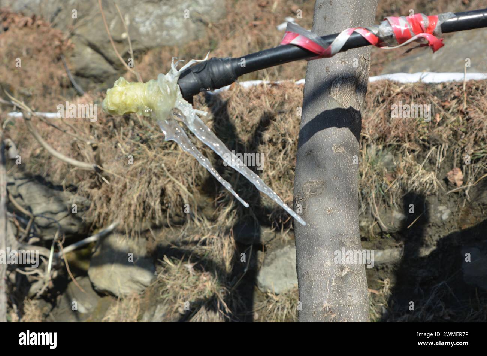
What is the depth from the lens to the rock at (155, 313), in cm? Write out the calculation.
Edges: (140, 321), (168, 306)
Actual size across the view ≈ 32.9 cm
Apparent size = √((168 − 140)² + (321 − 306)²) = 32 px
Focal length ≈ 420 px
Distance = focal length × actual size ÷ apparent size = 420 × 32.9 ÷ 32 = 431.8 cm
